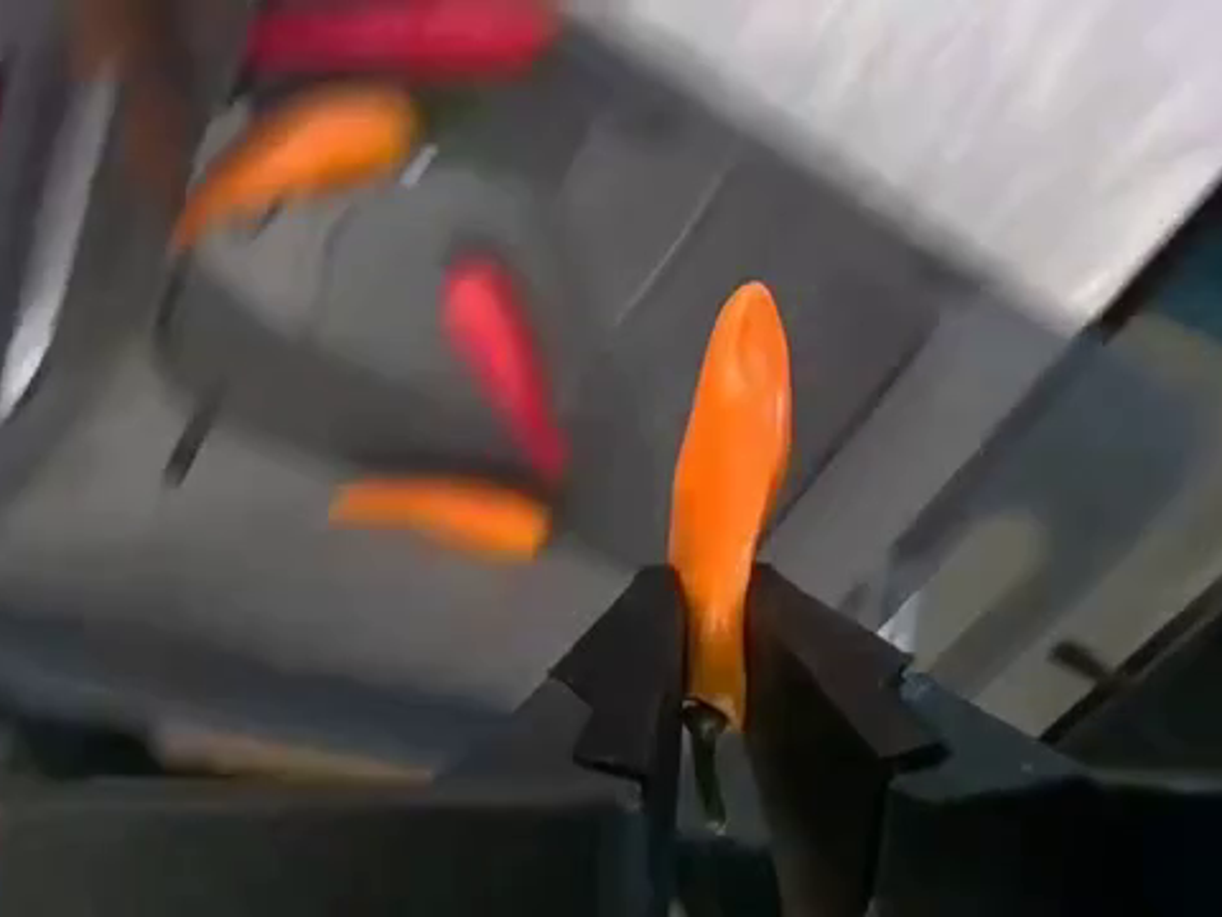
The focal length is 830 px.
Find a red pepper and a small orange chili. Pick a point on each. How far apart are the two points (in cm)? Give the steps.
Red pepper: pixel (428, 49), depth ≈ 16.6 cm
Small orange chili: pixel (339, 136), depth ≈ 16.9 cm
Difference in the image plane ≈ 2.5 cm
Depth difference = 16.9 - 16.6 = 0.3 cm
Distance = √(difference in the image plane² + depth difference²) = √(2.5² + 0.3²) = 2.5 cm
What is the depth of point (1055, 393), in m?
0.253
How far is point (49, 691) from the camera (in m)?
0.207
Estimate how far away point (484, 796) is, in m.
0.034
